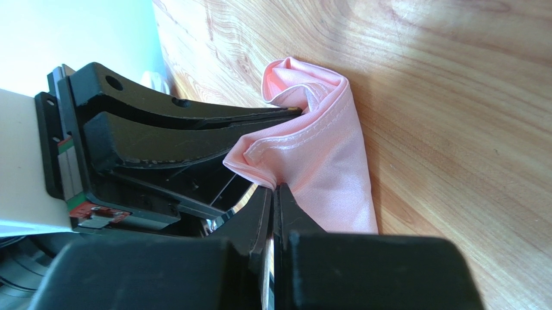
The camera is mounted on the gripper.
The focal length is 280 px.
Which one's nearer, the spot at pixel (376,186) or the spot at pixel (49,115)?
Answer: The spot at pixel (49,115)
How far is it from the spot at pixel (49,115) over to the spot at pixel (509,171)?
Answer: 6.9 in
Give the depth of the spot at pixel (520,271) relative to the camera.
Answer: 4.2 in
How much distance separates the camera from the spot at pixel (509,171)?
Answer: 3.9 in
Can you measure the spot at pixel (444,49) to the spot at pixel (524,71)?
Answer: 1.1 in
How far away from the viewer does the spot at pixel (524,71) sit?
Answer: 3.4 in
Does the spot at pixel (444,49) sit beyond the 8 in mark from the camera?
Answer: No
